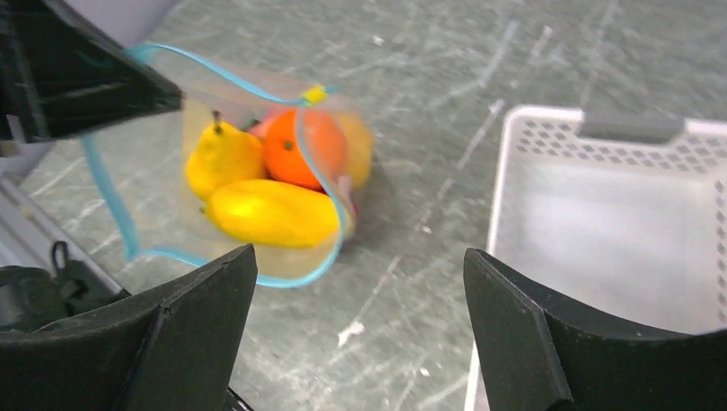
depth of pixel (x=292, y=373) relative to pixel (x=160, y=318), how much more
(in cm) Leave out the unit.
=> 32.1
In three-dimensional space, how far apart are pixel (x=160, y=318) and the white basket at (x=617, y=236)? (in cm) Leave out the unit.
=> 41.3
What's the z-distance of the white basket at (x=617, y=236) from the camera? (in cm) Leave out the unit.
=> 37.5
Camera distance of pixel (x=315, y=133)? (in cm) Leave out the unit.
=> 33.4
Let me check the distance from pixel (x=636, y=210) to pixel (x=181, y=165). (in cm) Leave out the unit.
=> 52.6
